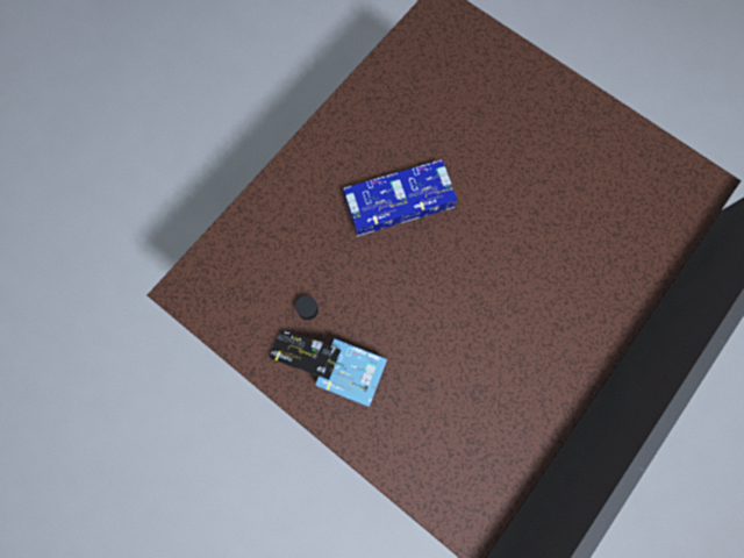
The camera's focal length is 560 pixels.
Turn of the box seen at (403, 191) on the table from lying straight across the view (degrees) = 18°
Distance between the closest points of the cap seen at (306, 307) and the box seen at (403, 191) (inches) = 5.6 inches
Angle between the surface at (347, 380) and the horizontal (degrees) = 0°
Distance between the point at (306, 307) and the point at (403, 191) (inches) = 10.6 inches
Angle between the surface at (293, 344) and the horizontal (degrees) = 35°
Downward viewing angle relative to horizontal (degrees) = 76°
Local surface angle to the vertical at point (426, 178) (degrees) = 90°
